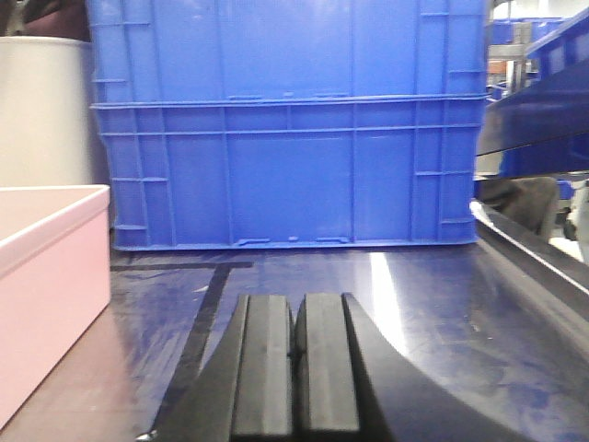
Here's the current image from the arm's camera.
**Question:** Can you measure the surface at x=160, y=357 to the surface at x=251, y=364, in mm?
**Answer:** Roughly 264 mm in a straight line.

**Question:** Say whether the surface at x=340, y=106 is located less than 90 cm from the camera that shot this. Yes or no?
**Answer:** yes

